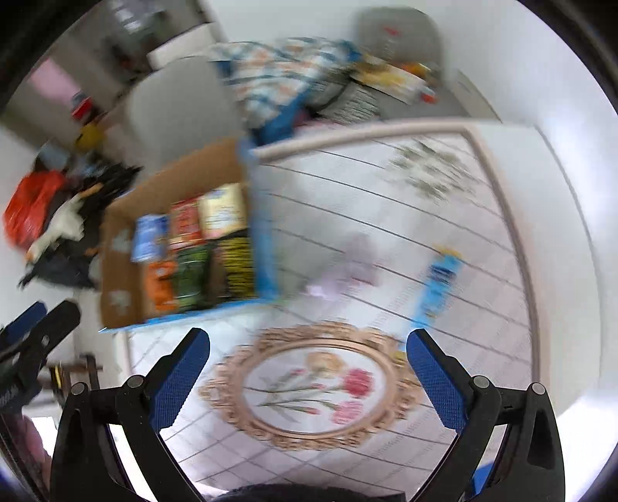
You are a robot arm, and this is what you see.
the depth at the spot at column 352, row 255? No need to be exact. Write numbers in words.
Three hundred forty-nine millimetres.
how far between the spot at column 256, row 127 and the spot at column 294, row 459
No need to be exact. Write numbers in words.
Nine hundred eighty-six millimetres.
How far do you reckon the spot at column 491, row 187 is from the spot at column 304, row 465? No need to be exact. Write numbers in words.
Five hundred eighty millimetres.
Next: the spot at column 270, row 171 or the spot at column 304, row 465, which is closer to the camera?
The spot at column 304, row 465.
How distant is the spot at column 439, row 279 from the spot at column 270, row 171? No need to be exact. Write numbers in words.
Three hundred thirty-nine millimetres.
